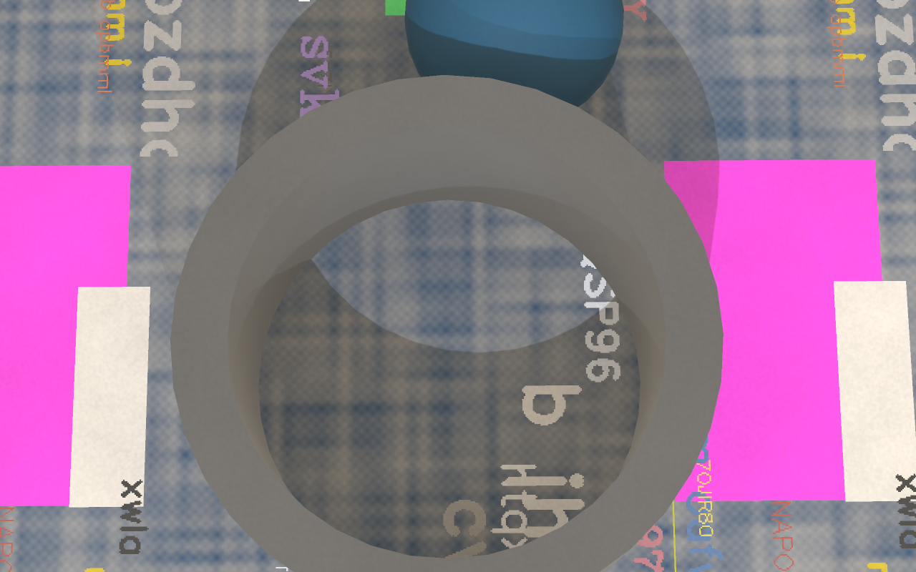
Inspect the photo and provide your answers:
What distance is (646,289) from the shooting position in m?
0.33

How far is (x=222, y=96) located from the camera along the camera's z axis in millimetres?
373

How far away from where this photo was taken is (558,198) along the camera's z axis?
1.124ft

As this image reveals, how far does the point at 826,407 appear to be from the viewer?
358 millimetres

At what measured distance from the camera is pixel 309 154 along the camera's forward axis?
32.0cm

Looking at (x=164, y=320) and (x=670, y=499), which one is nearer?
(x=670, y=499)

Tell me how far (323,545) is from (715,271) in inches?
4.18

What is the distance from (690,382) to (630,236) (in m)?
0.03

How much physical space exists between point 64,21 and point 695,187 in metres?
0.14

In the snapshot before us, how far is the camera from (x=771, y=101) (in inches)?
14.64

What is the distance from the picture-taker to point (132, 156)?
14.56 inches

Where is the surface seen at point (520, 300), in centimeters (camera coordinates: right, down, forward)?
(1.3, 0.3, 36.3)

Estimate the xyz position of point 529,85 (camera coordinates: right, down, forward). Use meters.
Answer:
(0.013, -0.038, 0.338)

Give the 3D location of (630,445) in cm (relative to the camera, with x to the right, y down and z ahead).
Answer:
(3.4, 3.1, 35.6)

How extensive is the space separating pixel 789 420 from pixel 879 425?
0.02 metres

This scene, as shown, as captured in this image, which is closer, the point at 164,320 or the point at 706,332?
the point at 706,332

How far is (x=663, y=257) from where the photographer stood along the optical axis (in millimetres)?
315

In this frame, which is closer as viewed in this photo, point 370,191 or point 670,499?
point 670,499

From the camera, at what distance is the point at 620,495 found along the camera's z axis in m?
0.31

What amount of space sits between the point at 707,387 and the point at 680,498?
0.05m

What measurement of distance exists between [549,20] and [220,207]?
0.230 ft
